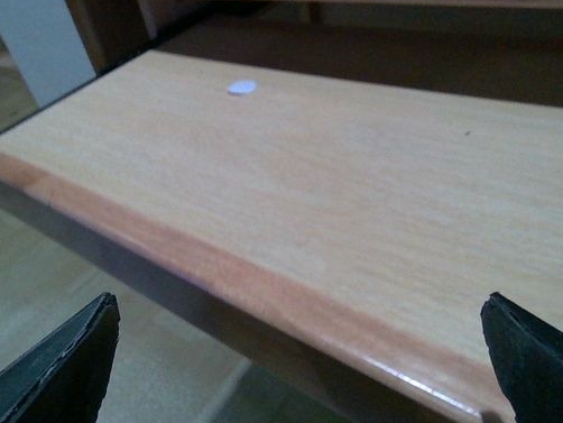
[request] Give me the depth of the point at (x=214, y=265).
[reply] I'd say 18.9 cm.
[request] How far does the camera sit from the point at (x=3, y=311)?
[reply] The depth is 112.5 cm.
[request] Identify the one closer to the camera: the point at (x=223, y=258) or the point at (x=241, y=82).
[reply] The point at (x=223, y=258), I think.
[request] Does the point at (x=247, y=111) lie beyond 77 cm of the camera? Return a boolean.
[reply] false
